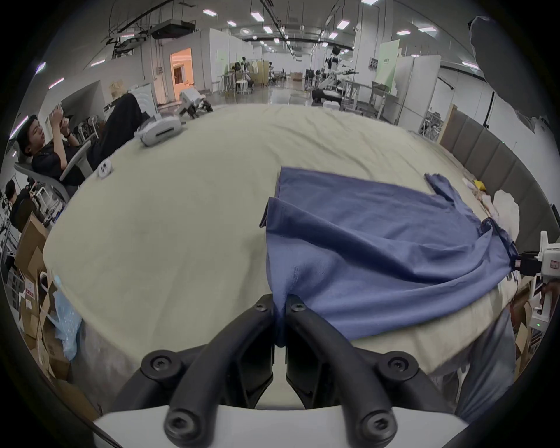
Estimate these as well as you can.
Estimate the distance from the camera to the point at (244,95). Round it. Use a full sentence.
From the lens, the point at (244,95) is about 377 cm away.

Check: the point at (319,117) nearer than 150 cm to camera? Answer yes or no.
yes

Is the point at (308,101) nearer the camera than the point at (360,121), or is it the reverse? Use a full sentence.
When the point at (308,101) and the point at (360,121) are compared by distance to the camera, the closer is the point at (360,121).

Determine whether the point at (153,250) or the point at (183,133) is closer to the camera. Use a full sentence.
Of the point at (153,250) and the point at (183,133), the lower depth value goes to the point at (153,250).

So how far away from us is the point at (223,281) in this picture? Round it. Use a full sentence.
The point at (223,281) lies at roughly 20 cm from the camera.

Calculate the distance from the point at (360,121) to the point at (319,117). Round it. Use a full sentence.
The point at (360,121) and the point at (319,117) sit about 28 cm from each other.

